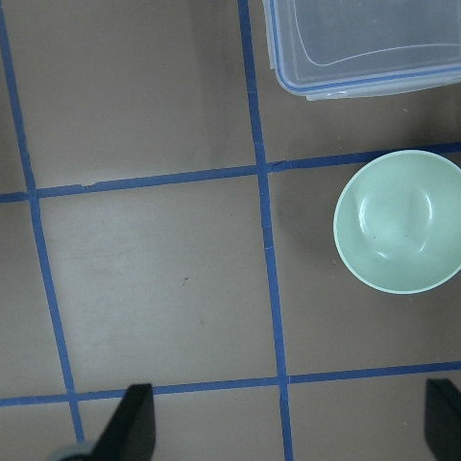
Relative to the jaws, the side-to-side position of the green bowl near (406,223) is 5.7 in right.
The fingertips would draw even with the green bowl after a forward move of 12.1 in.
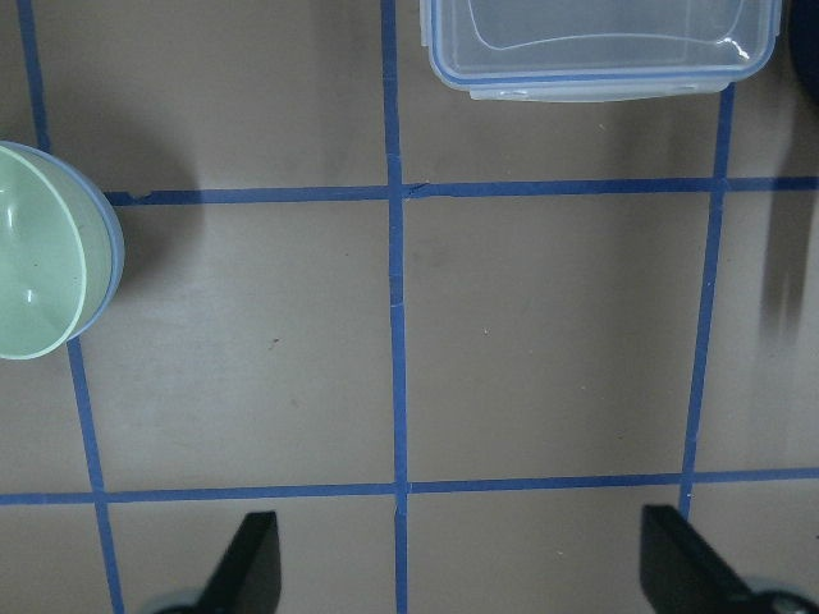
Relative to the jaws, the side-to-side position of the green bowl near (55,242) is 10.5 in left.
The fingertips would draw even with the green bowl after a forward move of 10.6 in.
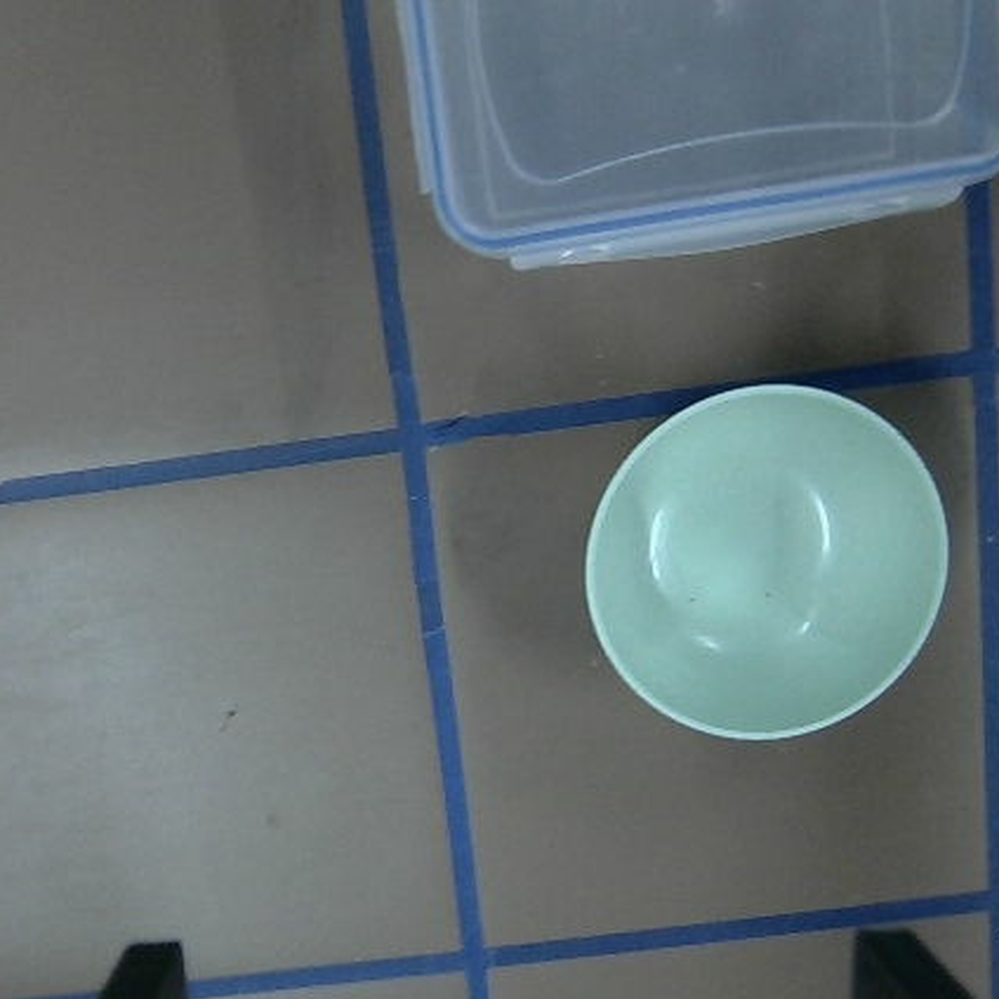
Relative to the jaws, the side-to-side position of the green bowl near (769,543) is 5.1 in right.
The fingertips would draw even with the green bowl after a forward move of 12.0 in.
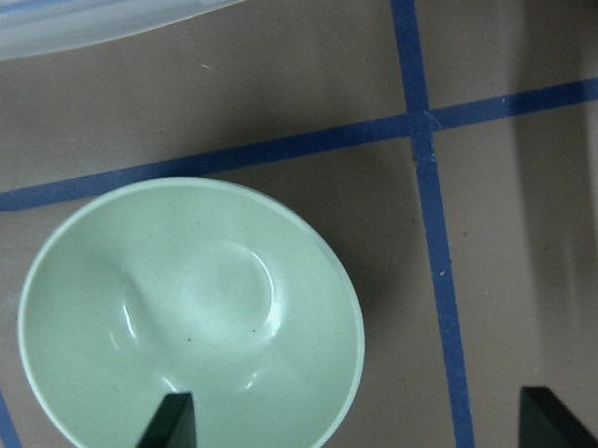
Relative to the jaws, the side-to-side position of the green bowl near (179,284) is 3.0 in left.
The fingertips would draw even with the green bowl after a forward move of 3.9 in.
